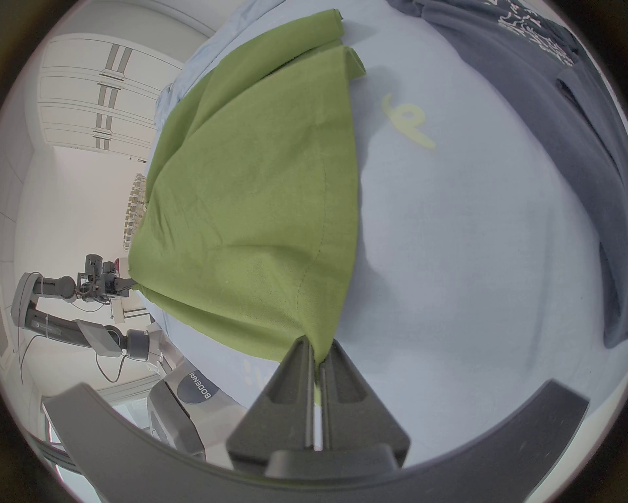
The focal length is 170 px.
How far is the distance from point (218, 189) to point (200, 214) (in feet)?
0.125

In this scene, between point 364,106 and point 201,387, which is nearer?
point 364,106

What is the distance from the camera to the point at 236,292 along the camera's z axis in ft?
0.419

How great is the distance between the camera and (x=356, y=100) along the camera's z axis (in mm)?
85

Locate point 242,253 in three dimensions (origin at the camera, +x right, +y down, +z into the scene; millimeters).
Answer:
(-54, 1, 122)

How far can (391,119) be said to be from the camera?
77mm

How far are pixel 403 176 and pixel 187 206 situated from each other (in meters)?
0.204

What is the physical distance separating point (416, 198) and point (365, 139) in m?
0.045

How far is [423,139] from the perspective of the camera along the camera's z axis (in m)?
0.069

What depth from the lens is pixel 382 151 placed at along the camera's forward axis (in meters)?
0.082

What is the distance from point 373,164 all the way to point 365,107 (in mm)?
41

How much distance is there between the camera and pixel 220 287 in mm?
137

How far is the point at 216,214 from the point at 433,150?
0.546 feet

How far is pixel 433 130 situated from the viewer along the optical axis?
0.065 metres

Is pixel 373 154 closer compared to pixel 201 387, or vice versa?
pixel 373 154

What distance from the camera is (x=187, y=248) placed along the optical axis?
168 mm

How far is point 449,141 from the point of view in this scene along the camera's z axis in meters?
0.061

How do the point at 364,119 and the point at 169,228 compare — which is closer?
the point at 364,119

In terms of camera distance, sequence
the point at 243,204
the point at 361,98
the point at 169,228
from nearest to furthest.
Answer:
1. the point at 361,98
2. the point at 243,204
3. the point at 169,228

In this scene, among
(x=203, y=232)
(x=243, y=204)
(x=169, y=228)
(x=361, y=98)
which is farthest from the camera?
(x=169, y=228)

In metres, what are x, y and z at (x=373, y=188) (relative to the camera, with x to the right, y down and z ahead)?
(0.033, -0.035, 0.087)

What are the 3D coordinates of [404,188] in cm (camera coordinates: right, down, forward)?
(4.7, -3.3, 7.9)
